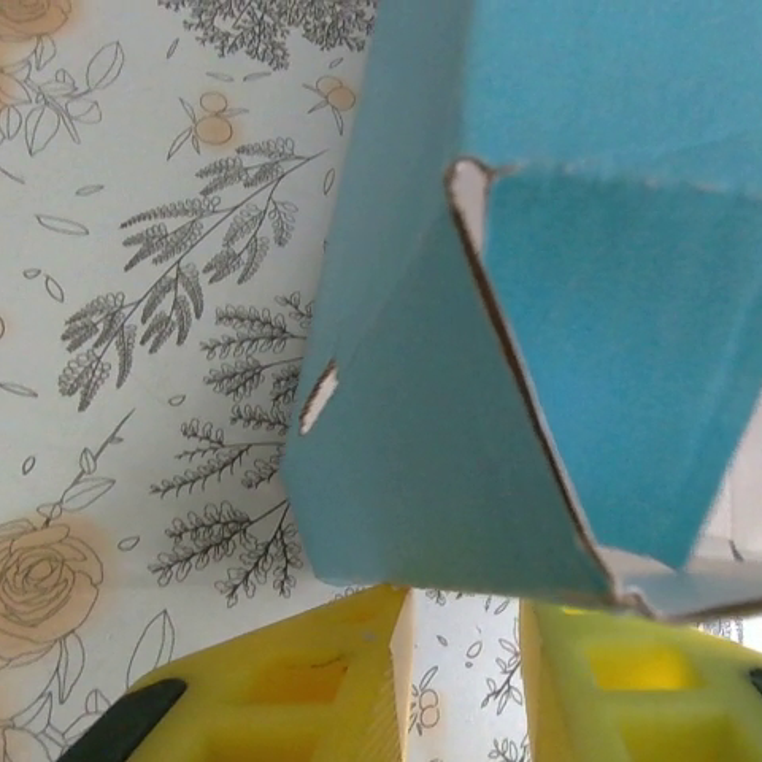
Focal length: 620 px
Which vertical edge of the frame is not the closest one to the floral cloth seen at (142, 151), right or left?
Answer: right
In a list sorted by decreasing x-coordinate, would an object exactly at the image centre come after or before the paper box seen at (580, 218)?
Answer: after
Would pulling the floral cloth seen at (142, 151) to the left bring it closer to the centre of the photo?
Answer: no
